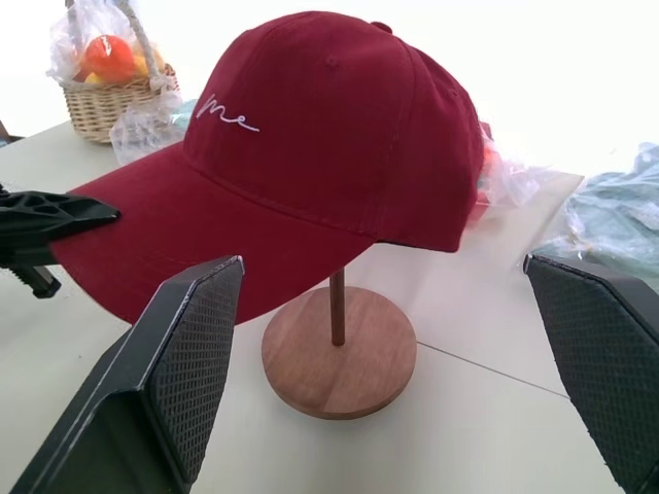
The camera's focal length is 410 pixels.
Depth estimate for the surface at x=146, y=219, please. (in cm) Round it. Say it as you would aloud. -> Twenty centimetres
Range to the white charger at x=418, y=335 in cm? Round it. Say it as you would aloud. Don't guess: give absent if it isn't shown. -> absent
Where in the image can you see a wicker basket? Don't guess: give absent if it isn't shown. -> x=108, y=98
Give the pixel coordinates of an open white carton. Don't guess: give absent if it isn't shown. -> absent
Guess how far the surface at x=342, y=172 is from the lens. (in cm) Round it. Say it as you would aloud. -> Nineteen centimetres
